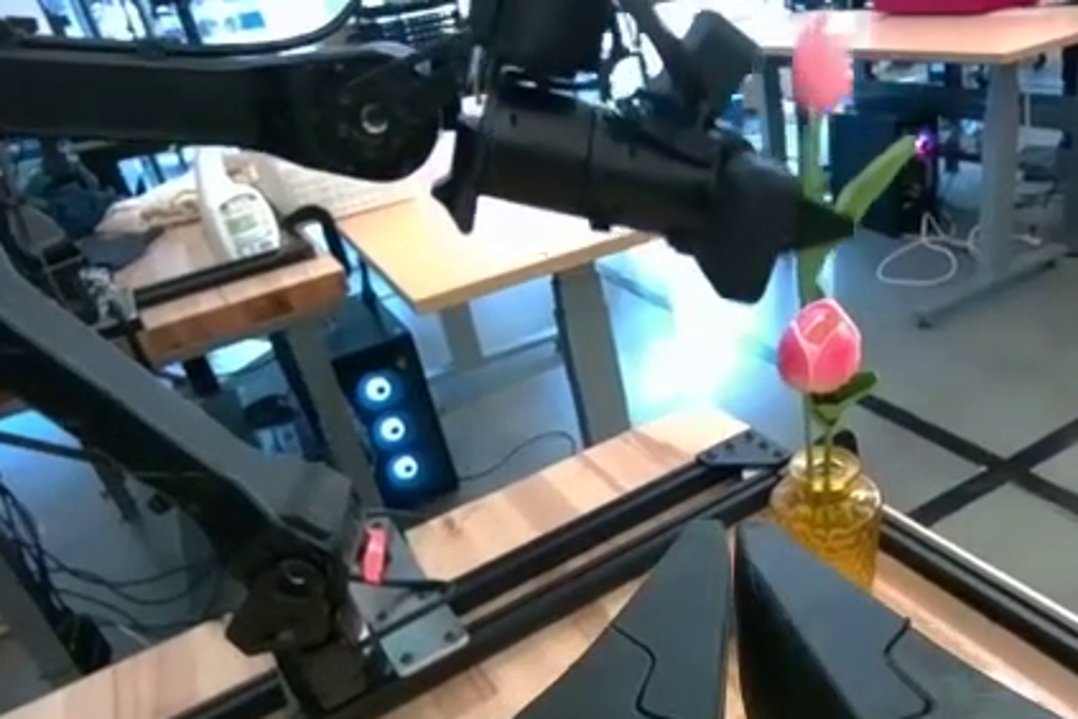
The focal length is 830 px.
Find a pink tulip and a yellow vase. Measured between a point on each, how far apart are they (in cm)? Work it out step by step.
Pink tulip: pixel (819, 345), depth ≈ 33.4 cm
Yellow vase: pixel (826, 506), depth ≈ 53.4 cm
Gap across the image ≈ 9.4 cm
Depth gap = 53.4 − 33.4 = 20.0 cm
Straight-line distance = √(gap across the image² + depth gap²) = √(9.4² + 20.0²) = 22.1 cm
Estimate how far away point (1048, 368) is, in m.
2.416
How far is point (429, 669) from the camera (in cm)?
54.2
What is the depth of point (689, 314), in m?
3.142
